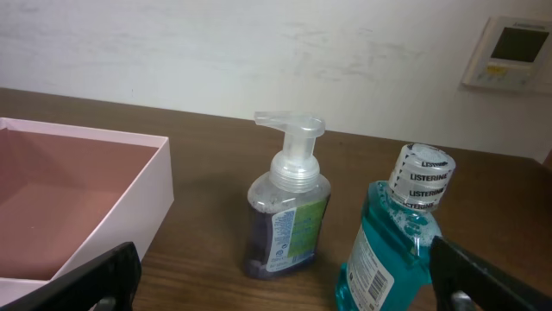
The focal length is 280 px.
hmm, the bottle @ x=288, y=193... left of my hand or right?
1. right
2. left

1.

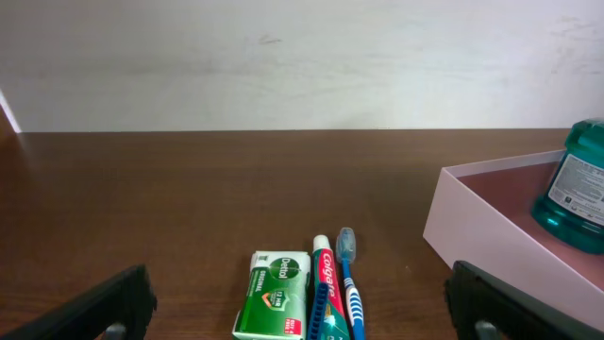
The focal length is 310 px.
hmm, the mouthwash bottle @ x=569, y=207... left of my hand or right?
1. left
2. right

2.

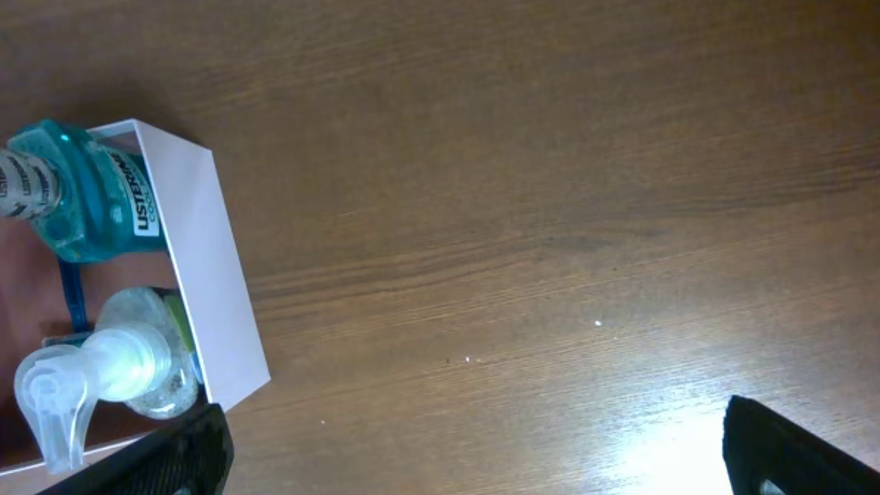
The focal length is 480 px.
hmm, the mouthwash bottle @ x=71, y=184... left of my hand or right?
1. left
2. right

1.

